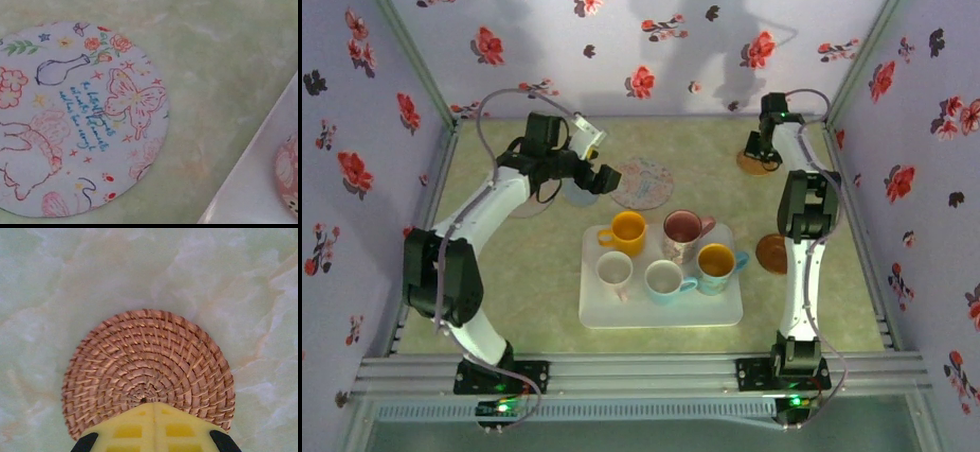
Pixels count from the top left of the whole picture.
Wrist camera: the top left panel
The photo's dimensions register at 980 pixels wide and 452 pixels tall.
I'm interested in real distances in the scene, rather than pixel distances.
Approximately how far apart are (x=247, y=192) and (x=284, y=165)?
37mm

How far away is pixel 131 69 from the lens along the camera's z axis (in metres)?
0.340

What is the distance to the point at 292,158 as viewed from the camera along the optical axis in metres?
0.296

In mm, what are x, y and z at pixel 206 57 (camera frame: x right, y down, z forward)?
(56, -54, 365)

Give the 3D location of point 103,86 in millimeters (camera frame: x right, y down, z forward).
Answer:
(-40, -23, 329)

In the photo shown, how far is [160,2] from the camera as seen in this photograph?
38.1 centimetres

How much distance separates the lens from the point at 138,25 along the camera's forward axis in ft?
1.193

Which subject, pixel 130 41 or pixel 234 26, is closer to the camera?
pixel 130 41

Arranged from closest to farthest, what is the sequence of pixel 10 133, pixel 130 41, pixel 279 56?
1. pixel 10 133
2. pixel 130 41
3. pixel 279 56

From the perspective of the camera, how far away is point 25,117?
30.4 centimetres

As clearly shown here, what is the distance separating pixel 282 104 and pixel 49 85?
214mm

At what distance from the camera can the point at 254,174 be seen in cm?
32.3

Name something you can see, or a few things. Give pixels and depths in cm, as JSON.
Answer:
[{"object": "printed coaster", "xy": [58, 115], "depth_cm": 31.0}, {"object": "white tray", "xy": [250, 177], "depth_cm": 32.1}]

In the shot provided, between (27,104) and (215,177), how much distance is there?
16.7 cm

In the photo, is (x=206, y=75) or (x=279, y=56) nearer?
(x=206, y=75)

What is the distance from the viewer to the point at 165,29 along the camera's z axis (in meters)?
0.368

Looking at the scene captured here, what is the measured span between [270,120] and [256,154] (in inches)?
1.43

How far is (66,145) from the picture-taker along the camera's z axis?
0.991ft
